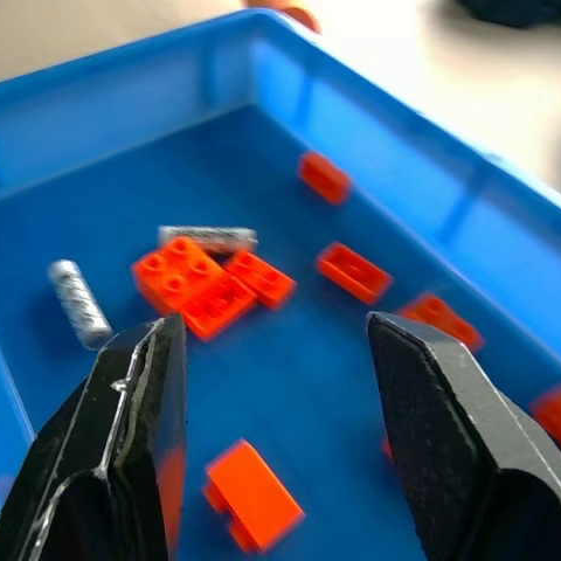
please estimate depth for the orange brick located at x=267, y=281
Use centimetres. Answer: 21.2
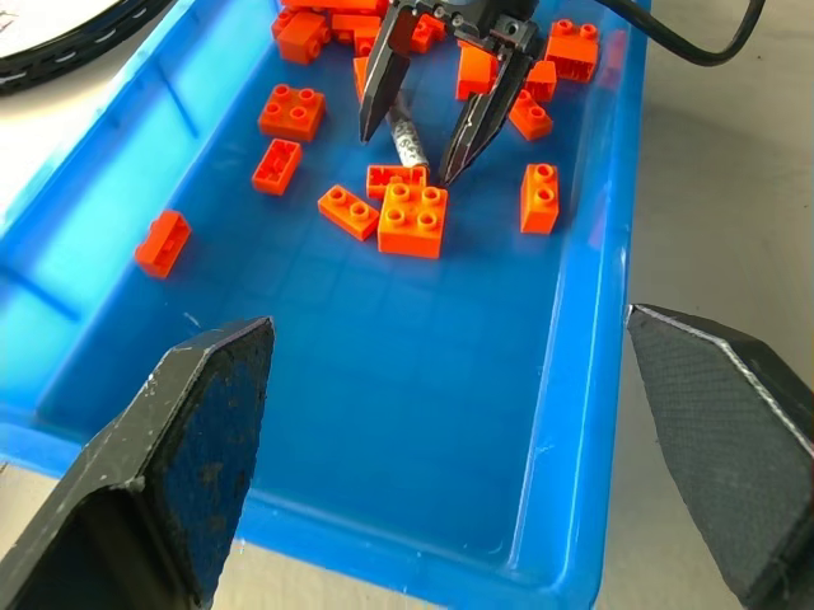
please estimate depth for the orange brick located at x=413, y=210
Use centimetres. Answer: 23.7
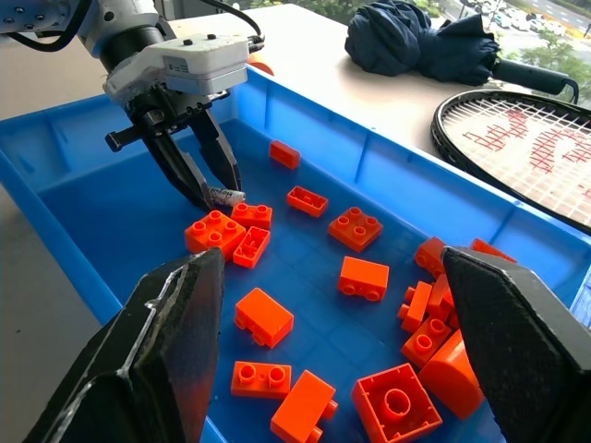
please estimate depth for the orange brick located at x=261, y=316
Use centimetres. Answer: 20.8
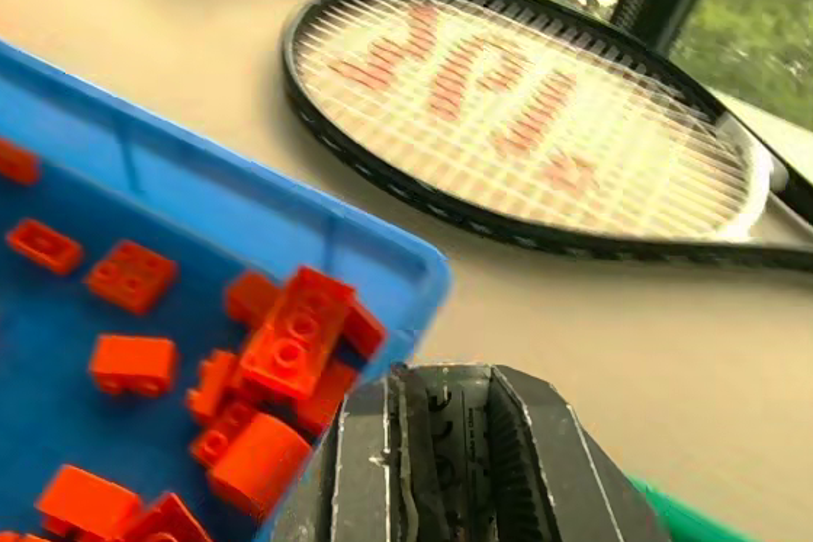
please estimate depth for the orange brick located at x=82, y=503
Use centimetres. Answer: 20.7
